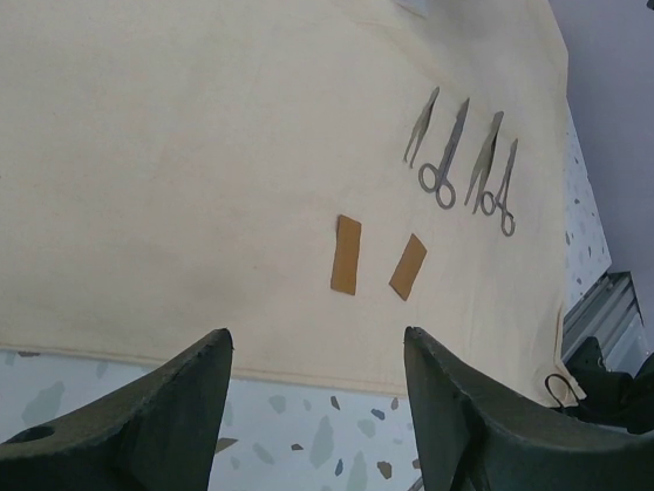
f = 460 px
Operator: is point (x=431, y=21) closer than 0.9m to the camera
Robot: yep
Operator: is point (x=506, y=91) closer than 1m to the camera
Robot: yep
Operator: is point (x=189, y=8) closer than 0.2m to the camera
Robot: nope
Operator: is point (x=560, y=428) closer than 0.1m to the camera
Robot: yep
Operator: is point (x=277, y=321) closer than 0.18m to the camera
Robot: nope
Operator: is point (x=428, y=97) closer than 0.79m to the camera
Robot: yep
